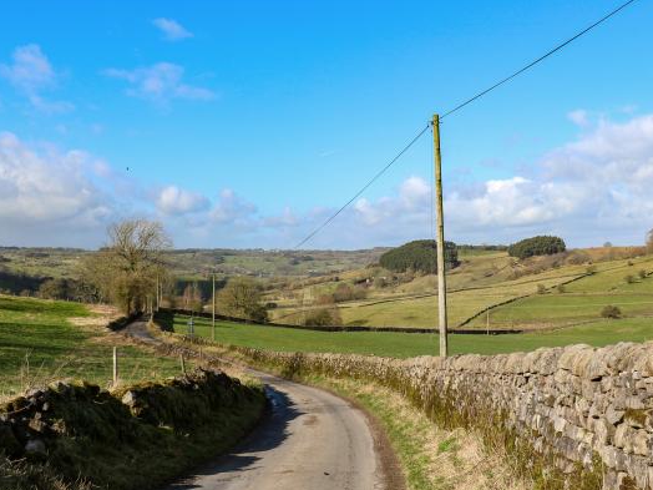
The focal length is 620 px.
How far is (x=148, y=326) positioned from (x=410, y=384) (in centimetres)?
6143

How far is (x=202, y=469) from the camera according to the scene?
575 inches

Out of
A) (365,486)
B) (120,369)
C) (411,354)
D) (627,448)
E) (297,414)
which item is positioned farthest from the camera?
(411,354)

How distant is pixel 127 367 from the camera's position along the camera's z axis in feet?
126

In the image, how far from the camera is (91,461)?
11.7 m

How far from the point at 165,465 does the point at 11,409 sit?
12.0 feet

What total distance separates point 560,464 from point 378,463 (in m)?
8.01

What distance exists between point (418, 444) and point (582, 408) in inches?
379

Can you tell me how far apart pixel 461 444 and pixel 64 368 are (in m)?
23.9

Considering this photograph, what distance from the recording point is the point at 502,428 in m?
11.9

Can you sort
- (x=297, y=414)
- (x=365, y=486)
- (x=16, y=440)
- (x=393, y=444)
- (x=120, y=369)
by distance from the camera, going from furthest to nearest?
(x=120, y=369) > (x=297, y=414) > (x=393, y=444) > (x=365, y=486) > (x=16, y=440)

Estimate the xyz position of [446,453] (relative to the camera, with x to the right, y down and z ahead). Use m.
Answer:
(2.68, 4.64, 14.14)

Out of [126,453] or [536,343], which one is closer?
[126,453]

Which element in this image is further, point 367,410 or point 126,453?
point 367,410

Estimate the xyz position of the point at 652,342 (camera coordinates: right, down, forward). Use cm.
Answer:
(350, 104, 682)

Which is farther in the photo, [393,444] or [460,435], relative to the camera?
[393,444]

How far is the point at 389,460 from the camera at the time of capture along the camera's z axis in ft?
53.0

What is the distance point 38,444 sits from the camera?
35.9ft

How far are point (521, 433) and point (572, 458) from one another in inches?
104

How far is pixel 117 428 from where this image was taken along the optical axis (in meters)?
13.9

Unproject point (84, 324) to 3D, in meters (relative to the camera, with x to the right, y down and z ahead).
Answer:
(-29.91, 9.84, 76.59)

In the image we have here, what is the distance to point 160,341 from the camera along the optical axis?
210 ft

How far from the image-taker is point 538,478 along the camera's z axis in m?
9.04
